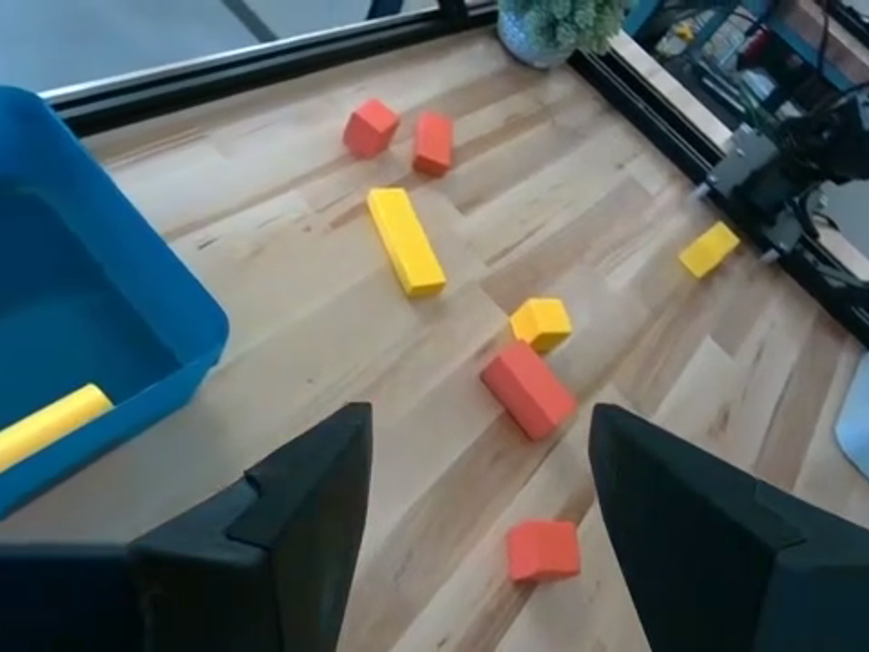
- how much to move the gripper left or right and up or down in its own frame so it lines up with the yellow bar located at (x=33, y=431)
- Left 192 millimeters and down 76 millimeters
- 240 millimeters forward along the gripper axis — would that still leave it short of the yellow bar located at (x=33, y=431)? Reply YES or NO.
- NO
